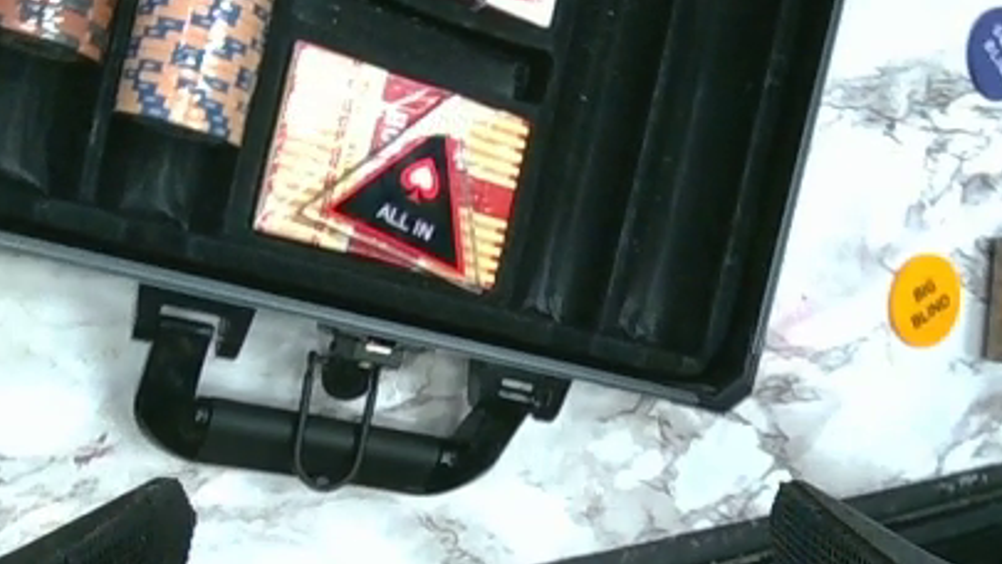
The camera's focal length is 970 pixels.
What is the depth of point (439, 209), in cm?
34.4
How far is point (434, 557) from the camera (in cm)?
40.3
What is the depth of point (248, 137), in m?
0.323
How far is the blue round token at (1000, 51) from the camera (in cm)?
49.6
